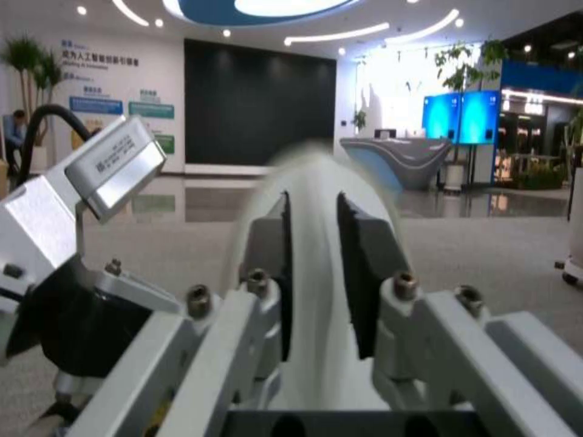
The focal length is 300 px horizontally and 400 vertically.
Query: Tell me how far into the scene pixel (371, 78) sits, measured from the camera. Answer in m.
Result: 5.62 m
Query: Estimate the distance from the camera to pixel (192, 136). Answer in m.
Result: 5.33 m
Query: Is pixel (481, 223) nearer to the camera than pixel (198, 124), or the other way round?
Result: Pixel (481, 223)
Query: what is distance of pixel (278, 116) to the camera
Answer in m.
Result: 5.53 m
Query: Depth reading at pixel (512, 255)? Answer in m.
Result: 2.01 m
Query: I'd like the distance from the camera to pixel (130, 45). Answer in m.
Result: 5.11 m
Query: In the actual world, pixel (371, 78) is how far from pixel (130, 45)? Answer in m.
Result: 4.45 m
